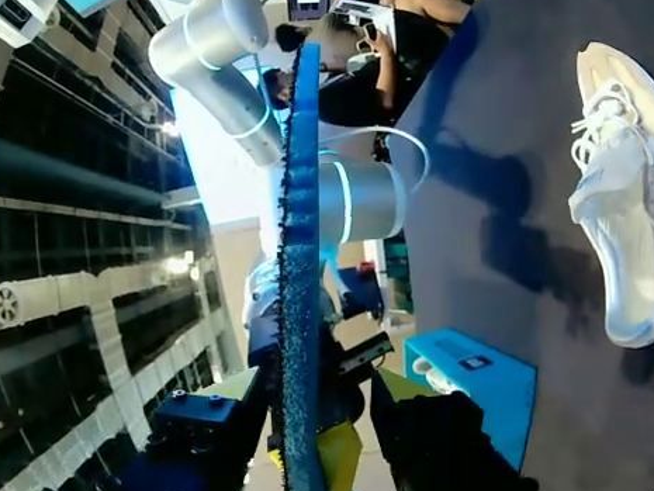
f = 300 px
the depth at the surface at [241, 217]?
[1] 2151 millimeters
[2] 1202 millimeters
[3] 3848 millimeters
1

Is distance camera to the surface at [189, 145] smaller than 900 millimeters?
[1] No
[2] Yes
1

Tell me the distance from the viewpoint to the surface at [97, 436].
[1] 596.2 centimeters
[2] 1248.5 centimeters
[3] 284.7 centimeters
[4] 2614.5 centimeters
3

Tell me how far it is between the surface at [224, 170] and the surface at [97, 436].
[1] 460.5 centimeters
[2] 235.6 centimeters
1

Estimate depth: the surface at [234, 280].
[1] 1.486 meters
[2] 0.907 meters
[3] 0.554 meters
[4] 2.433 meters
4

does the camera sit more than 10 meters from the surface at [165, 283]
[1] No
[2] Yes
1

